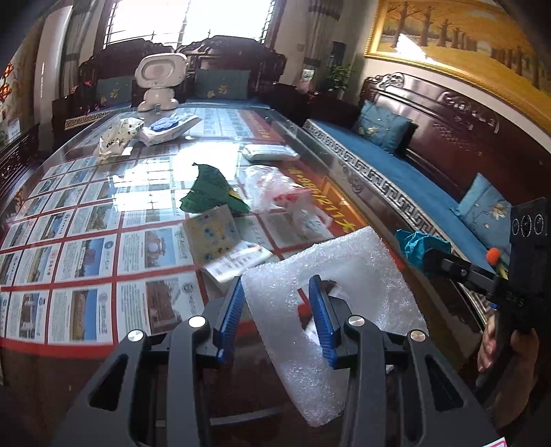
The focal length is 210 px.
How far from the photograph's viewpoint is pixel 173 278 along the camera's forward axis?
0.677 ft

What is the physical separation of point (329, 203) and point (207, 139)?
1.251 feet

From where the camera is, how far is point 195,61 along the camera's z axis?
56.03 inches

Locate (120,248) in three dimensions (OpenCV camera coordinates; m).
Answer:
(-0.196, 0.023, 0.212)

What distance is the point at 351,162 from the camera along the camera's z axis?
1054 millimetres

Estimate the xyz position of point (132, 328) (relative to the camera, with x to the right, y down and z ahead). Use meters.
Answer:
(-0.138, 0.094, 0.151)

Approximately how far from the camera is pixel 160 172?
0.356 metres

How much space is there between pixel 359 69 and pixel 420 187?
155.3 centimetres

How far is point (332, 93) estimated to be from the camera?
67.49 inches

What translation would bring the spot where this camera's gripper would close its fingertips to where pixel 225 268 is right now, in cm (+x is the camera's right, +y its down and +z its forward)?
(-5.1, 0.4, 7.7)

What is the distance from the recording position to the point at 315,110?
1.430 meters

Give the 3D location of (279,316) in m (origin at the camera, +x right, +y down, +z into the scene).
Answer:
(0.001, 0.038, 0.086)

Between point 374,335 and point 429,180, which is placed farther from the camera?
point 429,180

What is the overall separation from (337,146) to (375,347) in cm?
125.7

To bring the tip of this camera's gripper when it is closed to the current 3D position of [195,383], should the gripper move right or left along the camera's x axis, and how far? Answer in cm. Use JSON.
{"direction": "left", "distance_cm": 2.3}

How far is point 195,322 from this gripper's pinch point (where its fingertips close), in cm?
6.5

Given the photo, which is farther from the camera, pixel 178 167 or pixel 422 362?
pixel 178 167

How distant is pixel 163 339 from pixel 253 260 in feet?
0.519

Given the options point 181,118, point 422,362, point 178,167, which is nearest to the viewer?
point 422,362

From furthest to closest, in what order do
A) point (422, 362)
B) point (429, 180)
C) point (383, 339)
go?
1. point (429, 180)
2. point (383, 339)
3. point (422, 362)

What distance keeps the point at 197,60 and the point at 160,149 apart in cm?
178.7

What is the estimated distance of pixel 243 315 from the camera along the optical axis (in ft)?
0.644

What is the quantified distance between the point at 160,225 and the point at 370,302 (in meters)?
0.265

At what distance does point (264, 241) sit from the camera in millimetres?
280

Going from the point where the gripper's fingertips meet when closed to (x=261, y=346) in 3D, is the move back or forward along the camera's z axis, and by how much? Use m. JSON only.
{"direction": "forward", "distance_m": 0.045}

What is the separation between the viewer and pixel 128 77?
1.162 meters

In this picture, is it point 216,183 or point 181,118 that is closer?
point 216,183
